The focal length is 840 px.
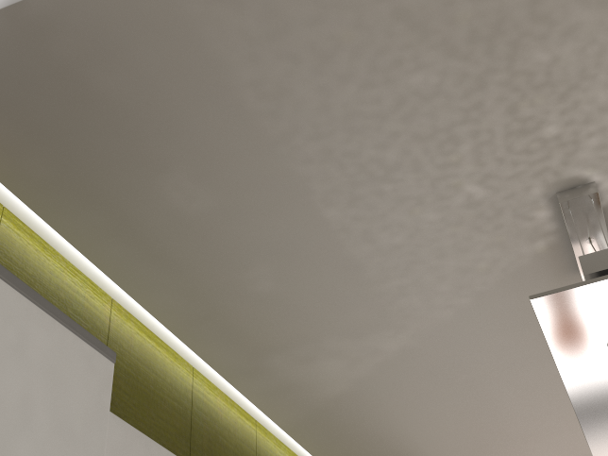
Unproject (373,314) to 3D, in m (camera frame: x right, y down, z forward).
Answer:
(0.24, 0.29, 2.83)

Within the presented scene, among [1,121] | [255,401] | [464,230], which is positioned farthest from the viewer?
[255,401]

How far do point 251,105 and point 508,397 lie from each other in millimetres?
1940

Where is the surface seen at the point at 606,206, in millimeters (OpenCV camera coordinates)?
(893, -64, 2418)

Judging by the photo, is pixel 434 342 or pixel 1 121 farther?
pixel 434 342

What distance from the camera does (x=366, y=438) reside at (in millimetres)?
3622

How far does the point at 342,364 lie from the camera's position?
309cm

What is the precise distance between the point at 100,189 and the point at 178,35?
0.57 meters

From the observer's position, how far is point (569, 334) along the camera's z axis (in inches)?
64.1

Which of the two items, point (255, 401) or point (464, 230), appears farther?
point (255, 401)

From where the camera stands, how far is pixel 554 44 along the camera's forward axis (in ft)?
6.30

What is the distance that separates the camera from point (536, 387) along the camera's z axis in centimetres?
333

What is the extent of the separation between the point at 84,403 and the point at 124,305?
116cm

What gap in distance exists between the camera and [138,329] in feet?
9.29

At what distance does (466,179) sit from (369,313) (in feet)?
2.34

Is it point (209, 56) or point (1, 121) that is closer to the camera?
point (209, 56)

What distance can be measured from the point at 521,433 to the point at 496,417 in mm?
237

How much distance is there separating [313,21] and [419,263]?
101cm

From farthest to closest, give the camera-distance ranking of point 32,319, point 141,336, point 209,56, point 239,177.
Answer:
1. point 141,336
2. point 239,177
3. point 209,56
4. point 32,319

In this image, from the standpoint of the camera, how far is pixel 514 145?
2.19 m

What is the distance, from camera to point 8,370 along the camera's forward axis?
146 cm

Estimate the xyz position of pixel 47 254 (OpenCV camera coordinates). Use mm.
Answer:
(-737, 76, 2475)

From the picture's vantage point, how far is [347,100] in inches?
80.1
